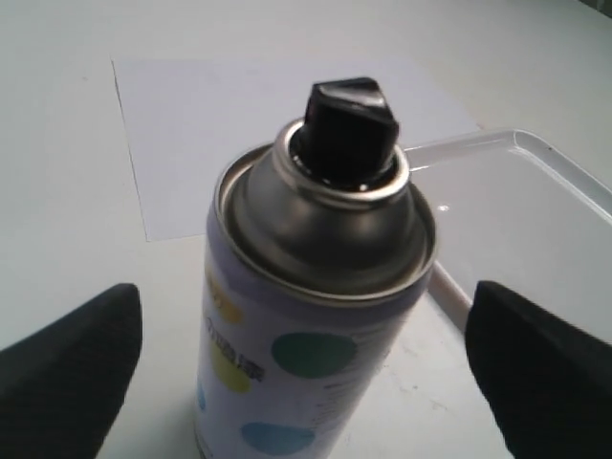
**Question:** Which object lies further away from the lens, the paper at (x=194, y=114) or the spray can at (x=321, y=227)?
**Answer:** the paper

